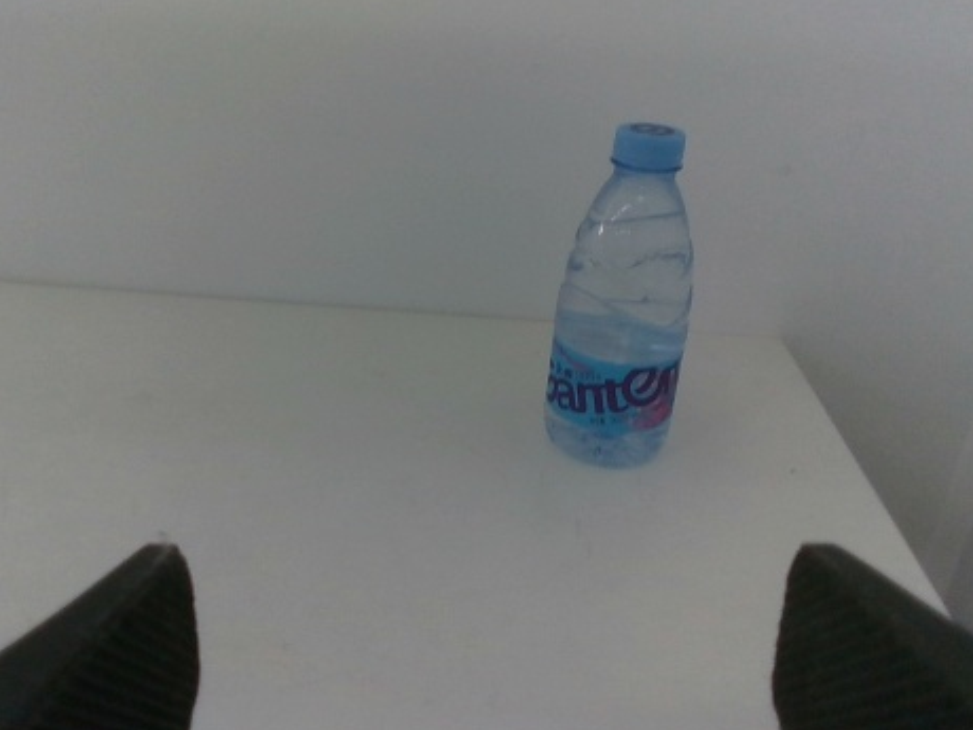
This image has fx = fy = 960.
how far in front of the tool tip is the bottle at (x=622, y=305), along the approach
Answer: 32.9 cm
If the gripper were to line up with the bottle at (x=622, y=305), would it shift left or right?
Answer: right
